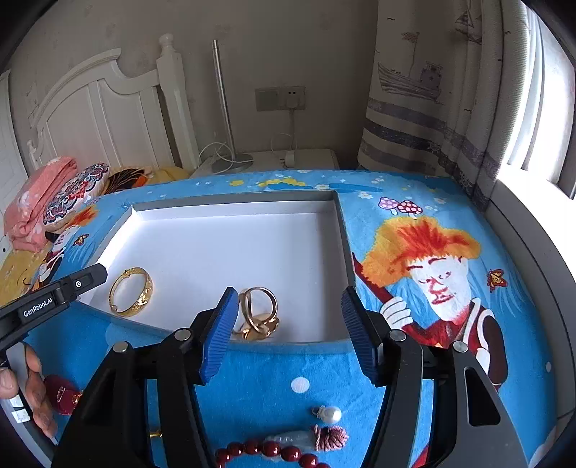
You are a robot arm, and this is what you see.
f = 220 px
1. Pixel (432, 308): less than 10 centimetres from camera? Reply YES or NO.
NO
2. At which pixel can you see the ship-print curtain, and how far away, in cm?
(432, 101), 34.9 centimetres
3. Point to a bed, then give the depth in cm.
(204, 399), 12.1 centimetres
